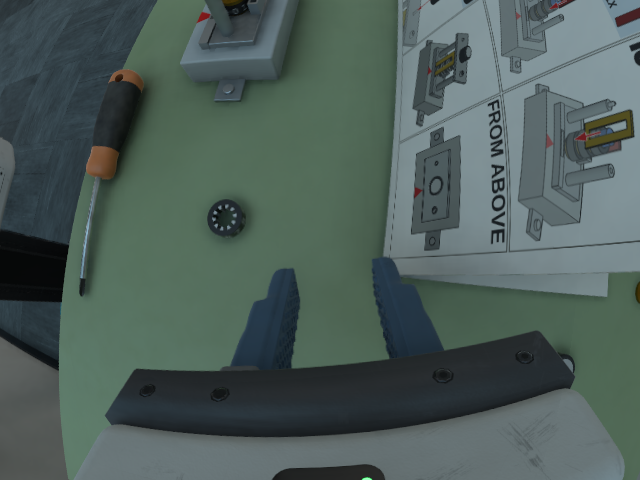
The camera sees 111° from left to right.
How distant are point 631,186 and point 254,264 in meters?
0.21

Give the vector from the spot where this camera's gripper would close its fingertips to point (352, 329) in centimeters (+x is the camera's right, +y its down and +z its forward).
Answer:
(1.4, 3.8, 4.7)

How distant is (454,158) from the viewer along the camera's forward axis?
164mm

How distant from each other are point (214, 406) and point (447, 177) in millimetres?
155

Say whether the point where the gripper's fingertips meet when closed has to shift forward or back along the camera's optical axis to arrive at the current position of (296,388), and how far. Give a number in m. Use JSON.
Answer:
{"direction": "back", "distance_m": 0.094}

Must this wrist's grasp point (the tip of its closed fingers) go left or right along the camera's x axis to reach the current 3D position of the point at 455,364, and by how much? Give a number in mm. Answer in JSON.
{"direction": "right", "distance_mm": 23}

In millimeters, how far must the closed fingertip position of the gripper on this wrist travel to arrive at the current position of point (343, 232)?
64

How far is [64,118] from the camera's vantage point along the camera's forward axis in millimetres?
1252

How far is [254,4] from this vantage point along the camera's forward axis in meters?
0.21

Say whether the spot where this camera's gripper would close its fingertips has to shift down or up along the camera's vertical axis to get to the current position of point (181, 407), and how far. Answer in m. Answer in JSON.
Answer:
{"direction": "down", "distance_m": 0.018}

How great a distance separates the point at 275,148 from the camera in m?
0.23

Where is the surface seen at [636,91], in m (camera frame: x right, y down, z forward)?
(0.116, -0.054, 0.071)

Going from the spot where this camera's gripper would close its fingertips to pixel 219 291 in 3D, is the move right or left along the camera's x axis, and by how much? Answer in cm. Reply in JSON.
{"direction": "left", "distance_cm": 7.8}

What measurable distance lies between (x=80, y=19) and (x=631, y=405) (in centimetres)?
274.0

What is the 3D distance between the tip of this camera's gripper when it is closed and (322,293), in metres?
0.06

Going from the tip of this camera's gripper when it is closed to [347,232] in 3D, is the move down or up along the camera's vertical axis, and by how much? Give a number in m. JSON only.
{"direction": "up", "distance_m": 0.025}

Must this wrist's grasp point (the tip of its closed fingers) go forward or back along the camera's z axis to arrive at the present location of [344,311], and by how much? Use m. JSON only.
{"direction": "forward", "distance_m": 0.049}

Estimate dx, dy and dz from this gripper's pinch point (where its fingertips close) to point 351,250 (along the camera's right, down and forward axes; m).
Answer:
(0.013, -0.013, 0.056)

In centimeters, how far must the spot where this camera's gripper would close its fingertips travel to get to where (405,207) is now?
7.0

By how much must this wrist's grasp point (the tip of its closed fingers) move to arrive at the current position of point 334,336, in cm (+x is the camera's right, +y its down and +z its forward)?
(0.2, 4.3, 4.7)
